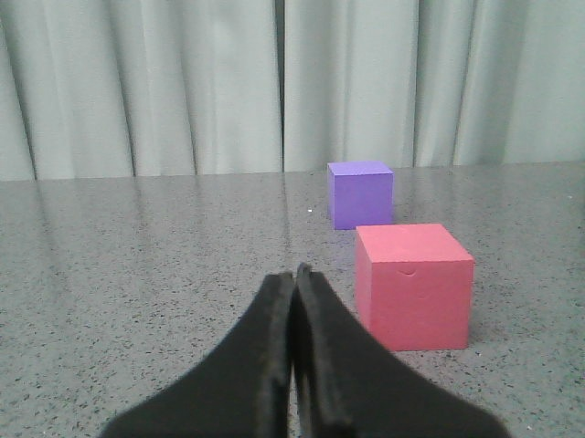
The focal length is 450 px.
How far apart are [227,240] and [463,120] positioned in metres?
0.461

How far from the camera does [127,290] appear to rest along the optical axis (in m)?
0.361

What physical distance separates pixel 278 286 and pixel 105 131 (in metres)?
0.662

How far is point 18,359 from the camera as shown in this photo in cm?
28.1

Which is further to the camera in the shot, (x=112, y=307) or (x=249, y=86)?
(x=249, y=86)

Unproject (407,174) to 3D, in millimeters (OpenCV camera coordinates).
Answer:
(175, -37, 688)

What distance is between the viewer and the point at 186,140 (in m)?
0.705

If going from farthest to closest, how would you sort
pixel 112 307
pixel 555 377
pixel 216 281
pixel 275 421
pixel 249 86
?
pixel 249 86 > pixel 216 281 > pixel 112 307 > pixel 555 377 > pixel 275 421

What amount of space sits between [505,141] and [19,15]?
2.511 feet

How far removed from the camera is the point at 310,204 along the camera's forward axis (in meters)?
0.560

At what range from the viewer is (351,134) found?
0.713 metres

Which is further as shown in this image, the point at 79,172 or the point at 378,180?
the point at 79,172

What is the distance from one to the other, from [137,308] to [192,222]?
187mm

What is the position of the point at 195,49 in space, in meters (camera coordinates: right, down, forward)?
(-0.146, -0.223, 0.671)

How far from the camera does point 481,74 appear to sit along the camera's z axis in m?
0.695

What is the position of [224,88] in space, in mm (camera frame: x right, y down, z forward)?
(-105, -169, 685)

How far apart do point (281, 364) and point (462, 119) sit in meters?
0.715

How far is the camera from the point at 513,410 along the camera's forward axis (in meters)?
0.227

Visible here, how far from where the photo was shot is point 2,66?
65.0 cm

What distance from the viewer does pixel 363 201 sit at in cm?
46.4

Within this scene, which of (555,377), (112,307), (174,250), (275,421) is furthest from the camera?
(174,250)

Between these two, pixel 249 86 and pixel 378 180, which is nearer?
pixel 378 180

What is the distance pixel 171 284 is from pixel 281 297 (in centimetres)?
28.7
